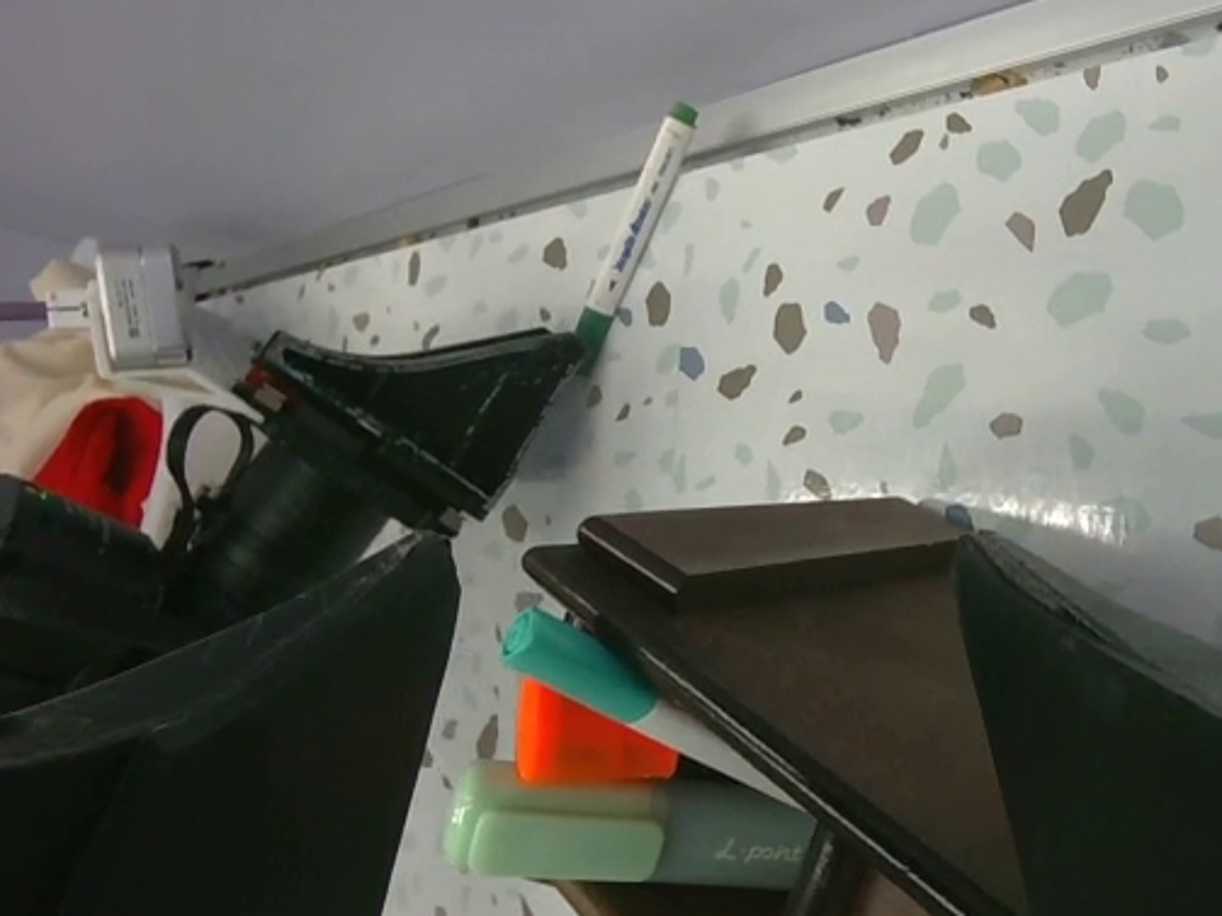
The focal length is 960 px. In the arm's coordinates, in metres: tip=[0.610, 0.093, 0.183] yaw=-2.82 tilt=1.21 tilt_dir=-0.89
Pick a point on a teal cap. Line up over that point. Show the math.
Teal cap: at (550, 649)
Spot straight below the gripper: (1105, 577)
Offset right in the picture ≈ -0.043 m
Offset up in the picture ≈ -0.016 m
Picture right, in the arm's axes = (cos(yaw), sin(yaw)) = (cos(-2.82), sin(-2.82)) = (-0.949, -0.316)
Picture up, in the arm's axes = (-sin(yaw), cos(yaw)) = (0.316, -0.949)
Move = offset right × picture right + offset up × picture up = -0.043 × (-0.949, -0.316) + (-0.016) × (0.316, -0.949) = (0.036, 0.029) m
Goal = tip + move = (0.610, 0.093) + (0.036, 0.029) = (0.646, 0.122) m
Distance to move = √(0.036² + 0.029²) = 0.046 m
Lined up already (within 0.02 m)? 0.046 ≥ 0.02, so no
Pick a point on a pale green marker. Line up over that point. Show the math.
Pale green marker: at (652, 193)
Spot straight below the gripper: (1105, 577)
Offset right in the picture ≈ -0.168 m
Offset up in the picture ≈ 0.163 m
Picture right, in the arm's axes = (cos(yaw), sin(yaw)) = (cos(-2.82), sin(-2.82)) = (-0.949, -0.316)
Picture up, in the arm's axes = (-sin(yaw), cos(yaw)) = (0.316, -0.949)
Move = offset right × picture right + offset up × picture up = -0.168 × (-0.949, -0.316) + 0.163 × (0.316, -0.949) = (0.211, -0.102) m
Goal = tip + move = (0.610, 0.093) + (0.211, -0.102) = (0.821, -0.009) m
Distance to move = √(0.211² + (-0.102)²) = 0.234 m
Lined up already (within 0.02 m)? 0.234 ≥ 0.02, so no
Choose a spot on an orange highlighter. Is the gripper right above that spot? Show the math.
Orange highlighter: at (572, 744)
Spot straight below the gripper: (1105, 577)
Offset right in the picture ≈ -0.057 m
Offset up in the picture ≈ -0.036 m
Picture right, in the arm's axes = (cos(yaw), sin(yaw)) = (cos(-2.82), sin(-2.82)) = (-0.949, -0.316)
Picture up, in the arm's axes = (-sin(yaw), cos(yaw)) = (0.316, -0.949)
Move = offset right × picture right + offset up × picture up = -0.057 × (-0.949, -0.316) + (-0.036) × (0.316, -0.949) = (0.043, 0.052) m
Goal = tip + move = (0.610, 0.093) + (0.043, 0.052) = (0.653, 0.145) m
Distance to move = √(0.043² + 0.052²) = 0.067 m
Lined up (within 0.02 m)? 0.067 ≥ 0.02, so no
